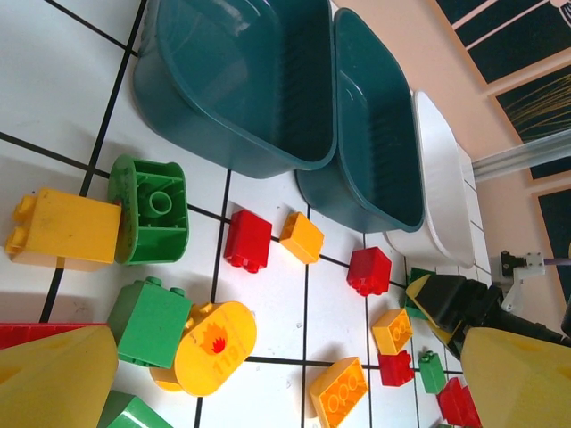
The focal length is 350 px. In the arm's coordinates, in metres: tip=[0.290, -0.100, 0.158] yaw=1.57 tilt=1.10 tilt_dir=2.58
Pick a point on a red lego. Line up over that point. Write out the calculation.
Red lego: at (248, 240)
Going straight down, the gripper lands at: (88, 352)
Gap right in the image: about 0.093 m
Gap up in the image: about 0.083 m
Image right, in the arm's axes = (cos(yaw), sin(yaw)) = (cos(1.57), sin(1.57)) = (0.001, 1.000)
Image up, in the arm's axes = (-sin(yaw), cos(yaw)) = (-1.000, 0.001)
Move = gap right * image right + gap up * image up = 0.093 * (0.001, 1.000) + 0.083 * (-1.000, 0.001) = (-0.083, 0.093) m
Target = tip + move = (0.290, -0.100) + (-0.083, 0.093) = (0.207, -0.007) m
Length of the move = sqrt((-0.083)^2 + 0.093^2) = 0.125 m
Lined up already (within 0.02 m)? 0.125 >= 0.02, so no
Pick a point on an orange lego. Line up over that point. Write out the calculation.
Orange lego: at (302, 238)
Going straight down, the gripper lands at: (88, 352)
Gap right in the image: about 0.153 m
Gap up in the image: about 0.099 m
Image right, in the arm's axes = (cos(yaw), sin(yaw)) = (cos(1.57), sin(1.57)) = (0.001, 1.000)
Image up, in the arm's axes = (-sin(yaw), cos(yaw)) = (-1.000, 0.001)
Move = gap right * image right + gap up * image up = 0.153 * (0.001, 1.000) + 0.099 * (-1.000, 0.001) = (-0.099, 0.153) m
Target = tip + move = (0.290, -0.100) + (-0.099, 0.153) = (0.191, 0.053) m
Length of the move = sqrt((-0.099)^2 + 0.153^2) = 0.182 m
Lined up already (within 0.02 m)? 0.182 >= 0.02, so no
